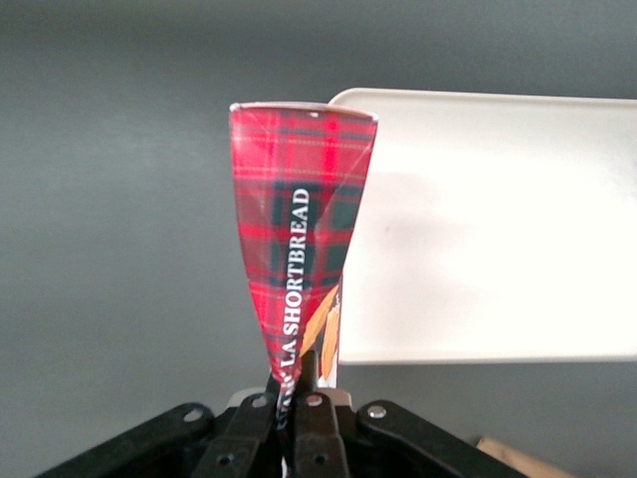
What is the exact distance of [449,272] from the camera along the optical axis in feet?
1.267

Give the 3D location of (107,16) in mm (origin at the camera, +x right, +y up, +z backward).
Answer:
(-180, 193, -324)

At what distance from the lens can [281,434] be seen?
0.384ft

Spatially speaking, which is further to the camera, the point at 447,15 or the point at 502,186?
the point at 502,186

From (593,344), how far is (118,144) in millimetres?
520

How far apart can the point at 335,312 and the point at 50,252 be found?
313mm

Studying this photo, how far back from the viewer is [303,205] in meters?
0.103

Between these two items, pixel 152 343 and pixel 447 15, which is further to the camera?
pixel 152 343

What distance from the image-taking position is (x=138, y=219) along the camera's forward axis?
0.356 m

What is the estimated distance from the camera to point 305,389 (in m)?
0.126

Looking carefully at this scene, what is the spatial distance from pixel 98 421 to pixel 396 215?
0.364 m

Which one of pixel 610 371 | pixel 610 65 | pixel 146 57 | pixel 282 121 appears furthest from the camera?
pixel 610 371

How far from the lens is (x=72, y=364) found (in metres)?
0.377

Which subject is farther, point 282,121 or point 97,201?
point 97,201

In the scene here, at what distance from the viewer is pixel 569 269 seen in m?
0.395

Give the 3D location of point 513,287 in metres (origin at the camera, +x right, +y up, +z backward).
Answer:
(0.197, -0.044, -0.395)

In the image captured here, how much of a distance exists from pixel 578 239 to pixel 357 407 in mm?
286

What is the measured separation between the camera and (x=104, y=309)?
0.369 metres

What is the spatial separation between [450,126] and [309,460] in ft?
1.118

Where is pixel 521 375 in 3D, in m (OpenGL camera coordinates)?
(0.216, -0.143, -0.415)

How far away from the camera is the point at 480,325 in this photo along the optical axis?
0.400 metres

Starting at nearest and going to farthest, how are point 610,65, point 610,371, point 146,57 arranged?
point 146,57 → point 610,65 → point 610,371

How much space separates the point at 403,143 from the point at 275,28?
0.500ft
